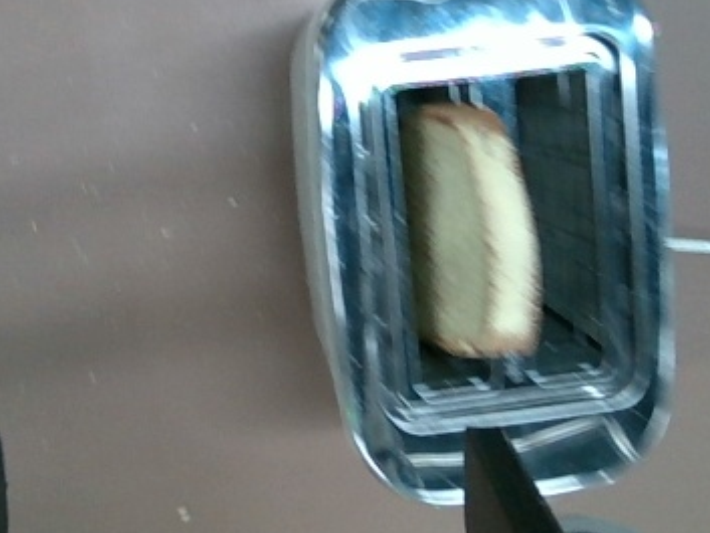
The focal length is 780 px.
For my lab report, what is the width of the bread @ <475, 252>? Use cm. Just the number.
5.4
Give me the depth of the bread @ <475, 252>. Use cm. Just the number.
32.5
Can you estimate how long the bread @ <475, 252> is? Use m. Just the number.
0.107
